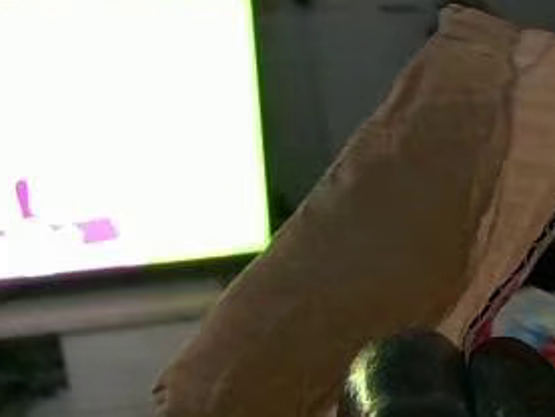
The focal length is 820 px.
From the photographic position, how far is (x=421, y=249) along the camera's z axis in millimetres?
152

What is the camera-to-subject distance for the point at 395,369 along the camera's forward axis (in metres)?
0.084

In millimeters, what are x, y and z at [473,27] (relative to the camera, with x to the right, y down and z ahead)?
(43, -40, 180)

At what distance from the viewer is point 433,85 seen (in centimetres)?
16.5

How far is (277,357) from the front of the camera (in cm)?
15.0

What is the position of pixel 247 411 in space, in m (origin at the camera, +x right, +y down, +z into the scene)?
(-0.006, 0.038, 0.150)

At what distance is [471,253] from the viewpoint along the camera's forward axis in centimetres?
15.1

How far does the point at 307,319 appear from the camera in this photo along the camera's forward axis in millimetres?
151

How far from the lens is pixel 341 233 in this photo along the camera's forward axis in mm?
155

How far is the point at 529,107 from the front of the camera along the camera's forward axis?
15.9 centimetres

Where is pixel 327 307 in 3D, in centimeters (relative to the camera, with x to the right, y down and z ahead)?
(0.9, 1.8, 15.1)

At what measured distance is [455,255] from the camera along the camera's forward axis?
0.151 m
